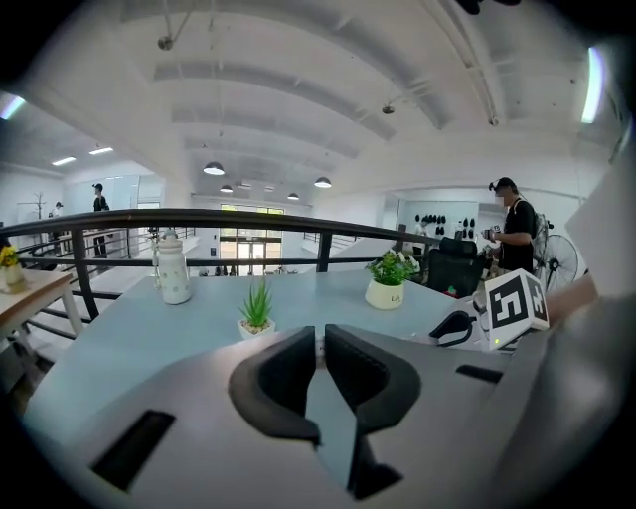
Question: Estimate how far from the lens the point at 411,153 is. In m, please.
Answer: 3.05 m

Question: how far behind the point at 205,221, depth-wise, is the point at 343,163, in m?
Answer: 4.26 m

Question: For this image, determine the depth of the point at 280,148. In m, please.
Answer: 3.91 m

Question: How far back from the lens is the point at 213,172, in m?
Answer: 2.91 m

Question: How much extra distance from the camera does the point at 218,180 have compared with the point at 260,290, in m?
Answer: 4.44 m

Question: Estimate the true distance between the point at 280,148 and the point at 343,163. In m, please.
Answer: 2.18 m

